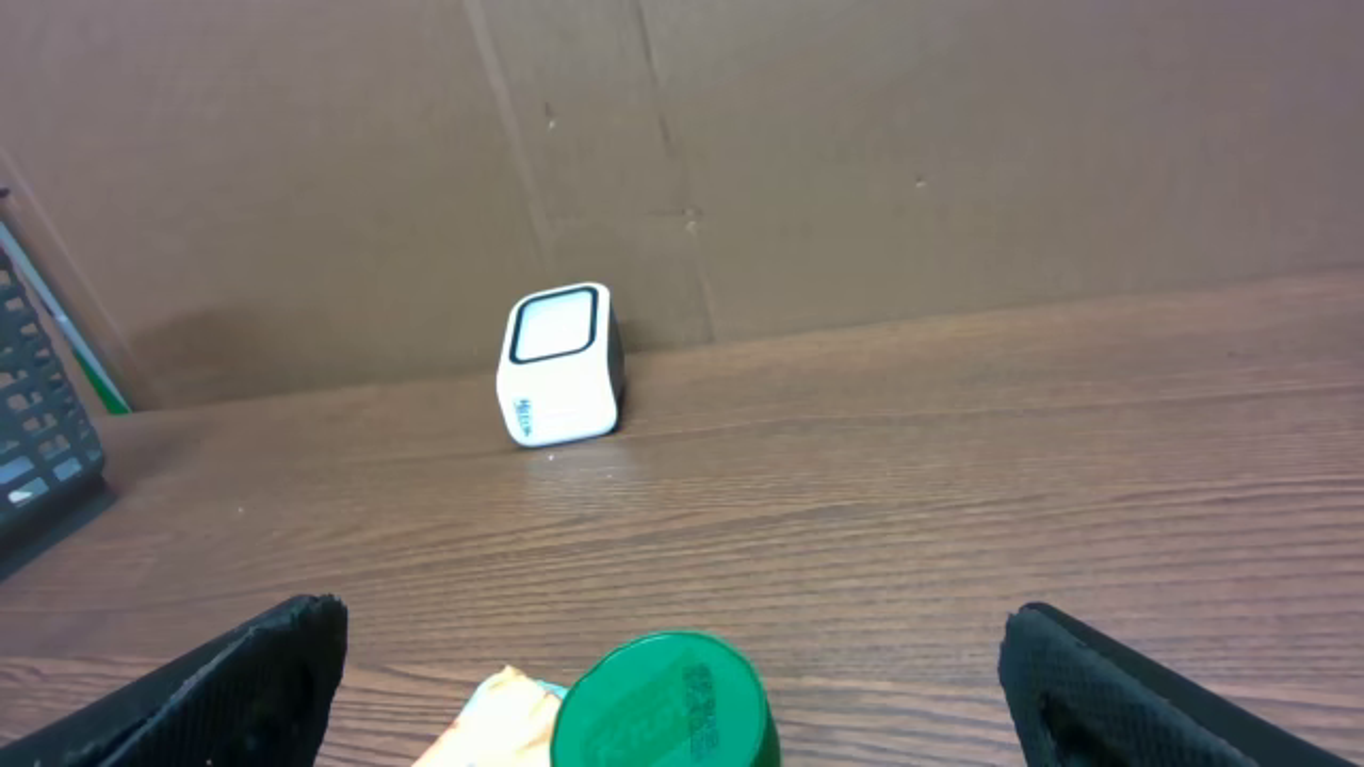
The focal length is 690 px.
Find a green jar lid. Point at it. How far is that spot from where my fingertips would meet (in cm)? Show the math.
Where the fingertips would meet: at (674, 634), depth ≈ 9.5 cm
Green jar lid: at (666, 706), depth ≈ 20.4 cm
Ahead = object depth - fingertip depth = 20.4 - 9.5 = 10.9 cm
Right of the fingertips ≈ -0.3 cm
Down from the fingertips ≈ 6.2 cm
Distance = √(ahead² + right² + down²) = √(10.9² + (-0.3)² + 6.2²) = 12.5 cm
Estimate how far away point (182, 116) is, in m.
0.682
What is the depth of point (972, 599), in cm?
31.5
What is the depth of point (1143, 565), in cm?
30.9
